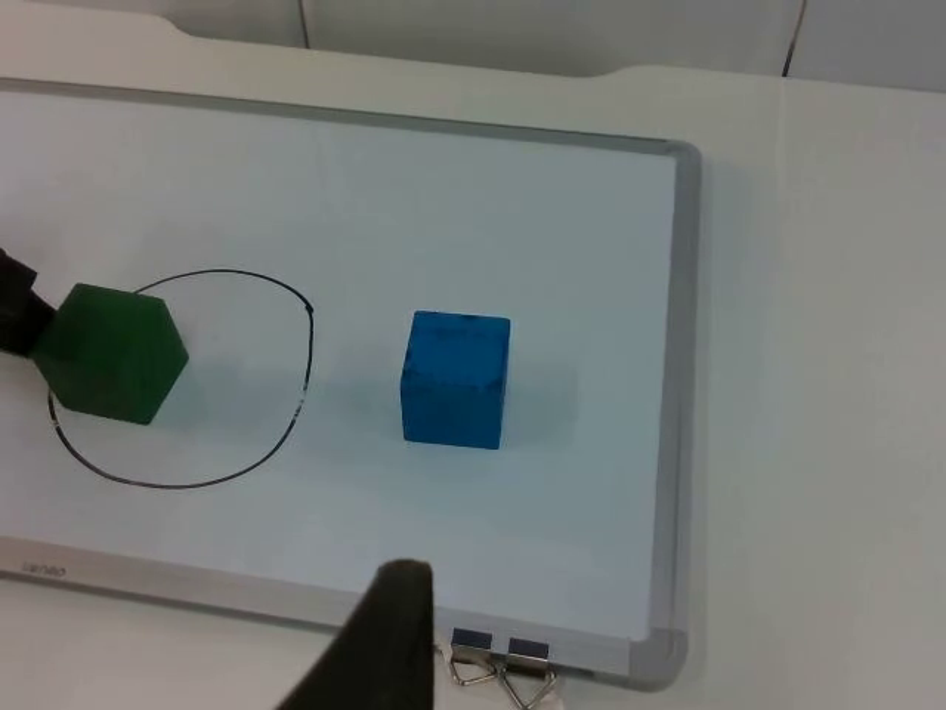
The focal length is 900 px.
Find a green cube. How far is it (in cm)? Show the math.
Location: (113, 355)
Endpoints: (77, 411), (147, 296)
Apparent size = sqrt((147 - 77)**2 + (411 - 296)**2) = 135 px
Actual size ~ 7.3 cm
Distance = focal length * actual size / apparent size = 900 * 7.3 / 135 = 48.7 cm
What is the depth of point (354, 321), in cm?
53.2
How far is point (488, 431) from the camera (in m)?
0.458
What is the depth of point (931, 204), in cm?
60.4
